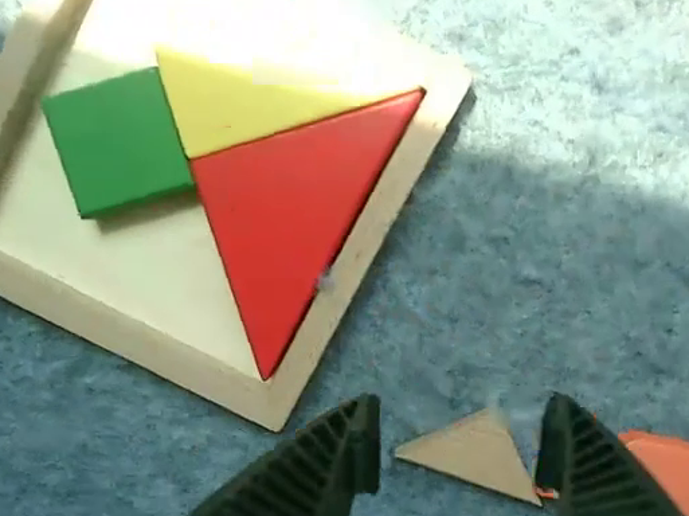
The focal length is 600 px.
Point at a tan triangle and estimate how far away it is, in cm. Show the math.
Location: (473, 450)
Opposite edges: (467, 481), (492, 408)
Span in pixels = √((492 - 467)² + (481 - 408)²) = 77 px
Physical span ≈ 2.4 cm
Depth = focal length · physical span / span in pixels = 600 · 2.4 / 77 = 18.7 cm
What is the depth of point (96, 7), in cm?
17.3
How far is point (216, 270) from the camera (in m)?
0.18
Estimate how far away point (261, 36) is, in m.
0.17
